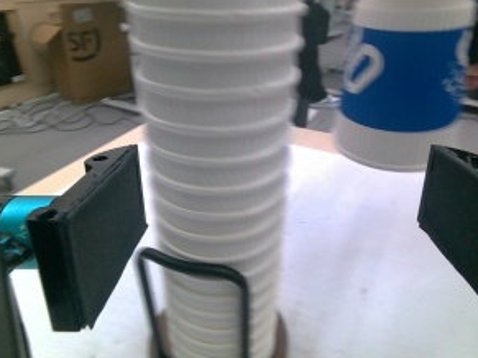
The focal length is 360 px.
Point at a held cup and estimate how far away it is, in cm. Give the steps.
Pixel: (404, 79)
Edge pixels: (346, 65), (463, 82)
Span in the image = sqrt((463 - 346)^2 + (82 - 65)^2) = 118 px
Physical span: about 6.1 cm
Distance = focal length * physical span / span in the image = 360 * 6.1 / 118 = 18.6 cm
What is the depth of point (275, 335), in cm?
27.9
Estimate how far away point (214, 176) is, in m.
0.17
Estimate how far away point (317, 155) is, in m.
0.57
